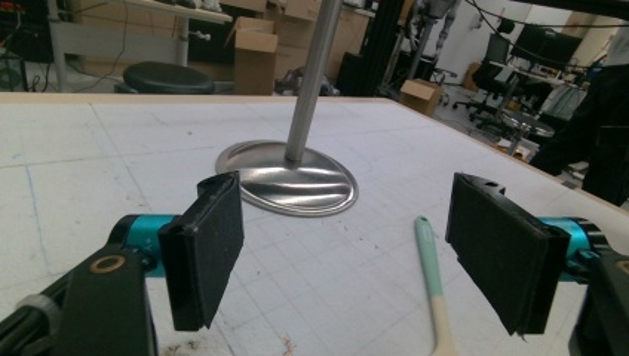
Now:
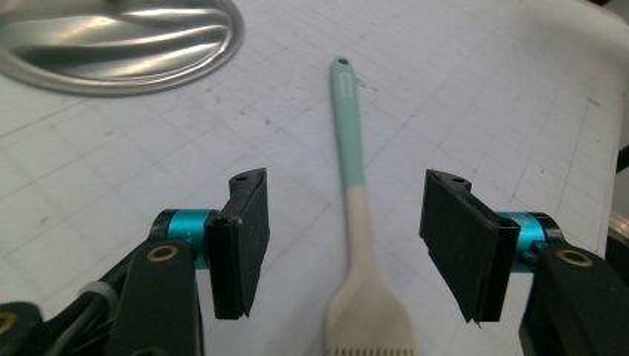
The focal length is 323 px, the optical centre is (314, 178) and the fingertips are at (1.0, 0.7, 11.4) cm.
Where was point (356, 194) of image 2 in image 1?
[438, 301]
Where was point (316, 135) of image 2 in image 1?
[408, 261]
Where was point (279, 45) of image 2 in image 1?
[381, 202]
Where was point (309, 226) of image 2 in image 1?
[407, 314]
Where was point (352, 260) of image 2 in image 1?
[437, 342]
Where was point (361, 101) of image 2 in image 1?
[436, 246]
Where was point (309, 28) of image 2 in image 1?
[399, 195]
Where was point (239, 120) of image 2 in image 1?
[359, 243]
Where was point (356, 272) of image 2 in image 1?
[441, 348]
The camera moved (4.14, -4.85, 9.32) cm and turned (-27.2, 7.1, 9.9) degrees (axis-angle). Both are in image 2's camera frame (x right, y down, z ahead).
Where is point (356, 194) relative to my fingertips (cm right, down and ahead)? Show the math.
Same point in image 1: (438, 301)
Lens distortion: small
Corrected for the turn = (438, 301) rotated by (27.2, -7.1, -9.9) degrees = (394, 123)
Shift in y = 123 − 194 = -71 px
Pixels from centre = 123 − 178 = -55 px
Depth = (focal length × move down − pixels from centre × move ahead) ÷ shift = (323 × (-4.85) − (-55) × 9.32) ÷ (-71) = (-1566.55 − (-512.6)) ÷ (-71) = -1053.95 ÷ (-71) = 14.8 cm
Right of the camera = (x − centre x) × depth ÷ focal length = (356 − 314) × 14.8 ÷ 323 = 1.9 cm
Down from the camera = (y − centre y) × depth ÷ focal length = (194 − 178) × 14.8 ÷ 323 = 0.7 cm
From the fingertips = (right, down, depth) − fingertips = (1.9, 0.7, 14.8) − (1.0, 0.7, 11.4) = (0.9, 0.0, 3.4) cm
Would the fingertips close on that exact spot? no
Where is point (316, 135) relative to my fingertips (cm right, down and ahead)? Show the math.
Same point in image 1: (408, 261)
Lens distortion: small
Corrected for the turn = (408, 261) rotated by (27.2, -7.1, -9.9) degrees = (365, 91)
Shift in x = 365 − 316 = 49 px
Pixels from centre = 365 − 314 = 51 px
Depth = (focal length × move right − pixels from centre × move ahead) ÷ shift = (323 × 4.14 − 51 × 9.32) ÷ 49 = (1337.22 − 475.32) ÷ 49 = 861.9 ÷ 49 = 17.6 cm
Right of the camera = (x − centre x) × depth ÷ focal length = (316 − 314) × 17.6 ÷ 323 = 0.1 cm
Down from the camera = (y − centre y) × depth ÷ focal length = (135 − 178) × 17.6 ÷ 323 = -2.3 cm
From the fingertips = (right, down, depth) − fingertips = (0.1, -2.3, 17.6) − (1.0, 0.7, 11.4) = (-0.9, -3.0, 6.2) cm
Would the fingertips close on that exact spot? no
